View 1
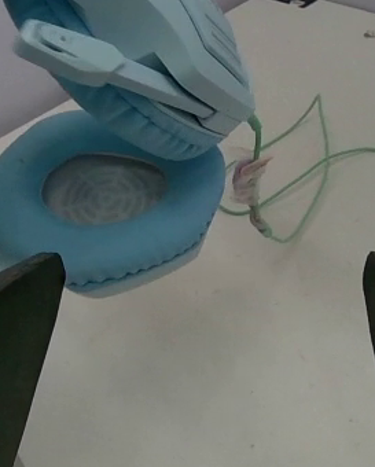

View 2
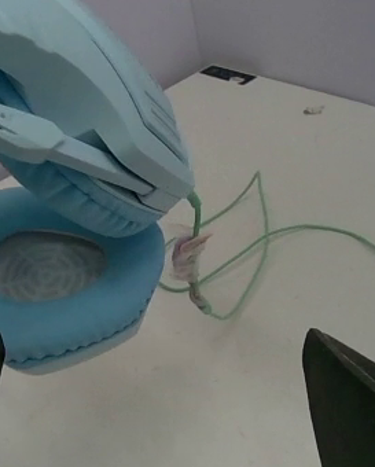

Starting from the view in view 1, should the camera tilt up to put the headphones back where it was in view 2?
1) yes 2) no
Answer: 1)
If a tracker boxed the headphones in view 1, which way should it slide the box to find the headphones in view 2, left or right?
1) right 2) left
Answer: 2)
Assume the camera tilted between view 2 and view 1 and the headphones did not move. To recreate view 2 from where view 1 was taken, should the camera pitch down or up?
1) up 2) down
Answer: 1)
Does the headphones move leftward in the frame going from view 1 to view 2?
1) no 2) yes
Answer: 2)
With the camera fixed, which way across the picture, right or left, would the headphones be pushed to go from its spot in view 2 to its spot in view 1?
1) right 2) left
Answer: 1)
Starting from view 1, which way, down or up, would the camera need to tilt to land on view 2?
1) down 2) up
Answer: 2)
